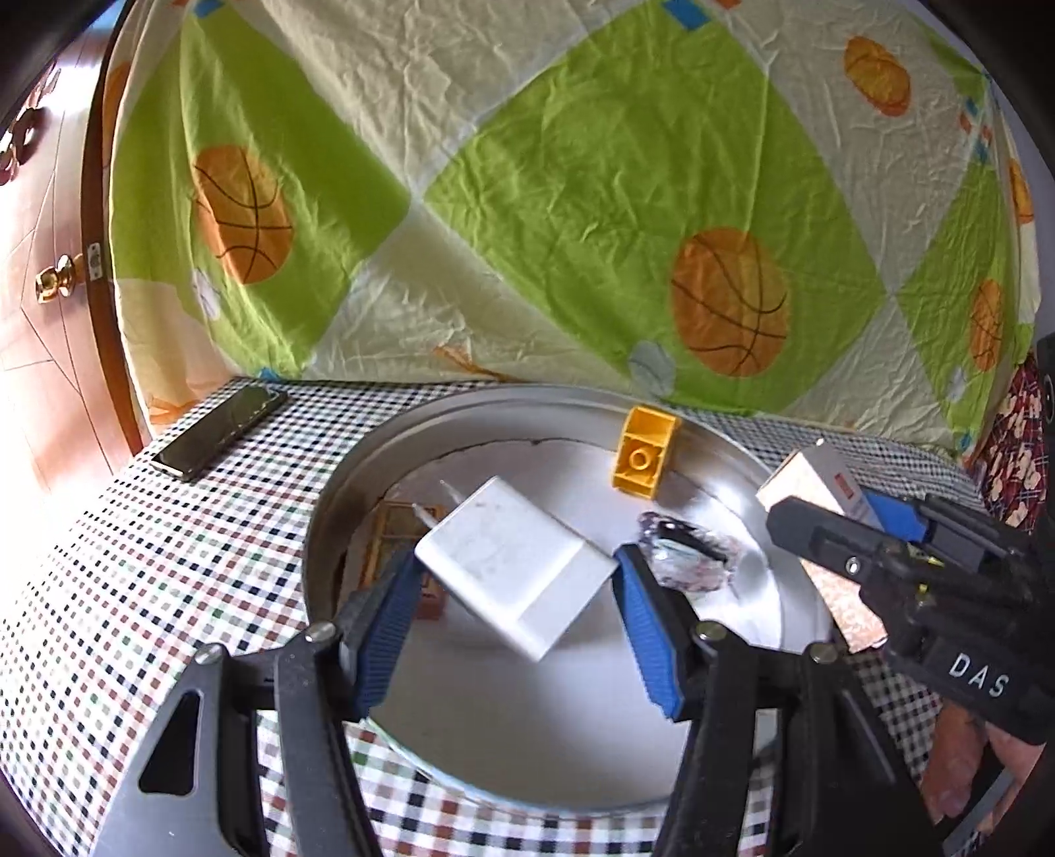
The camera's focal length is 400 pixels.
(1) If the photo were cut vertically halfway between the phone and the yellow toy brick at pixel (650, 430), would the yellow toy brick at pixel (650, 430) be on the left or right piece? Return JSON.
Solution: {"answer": "right"}
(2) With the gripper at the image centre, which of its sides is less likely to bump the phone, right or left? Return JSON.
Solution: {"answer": "right"}
